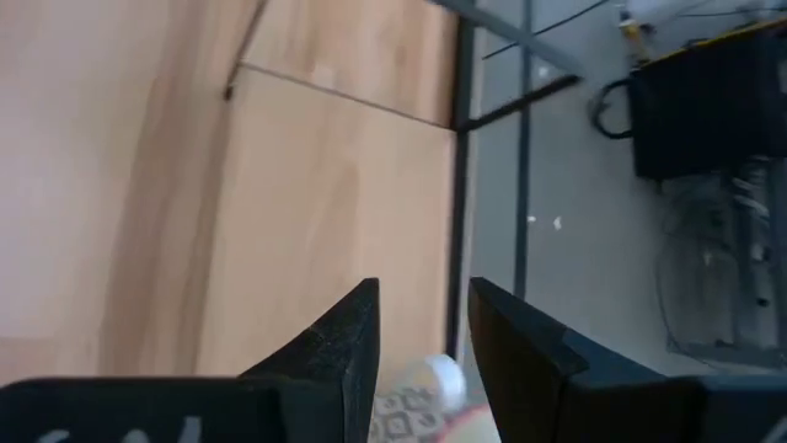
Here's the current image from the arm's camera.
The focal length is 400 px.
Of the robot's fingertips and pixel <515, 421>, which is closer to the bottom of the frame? Pixel <515, 421> is nearer the bottom of the frame than the robot's fingertips.
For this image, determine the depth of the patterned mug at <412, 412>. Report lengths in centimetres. Roughly 24.8 centimetres from the viewpoint.
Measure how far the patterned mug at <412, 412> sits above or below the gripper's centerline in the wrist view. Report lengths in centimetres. 14.3 centimetres down relative to the gripper axis.
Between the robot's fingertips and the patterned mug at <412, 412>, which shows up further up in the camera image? The robot's fingertips are further up in the camera image.
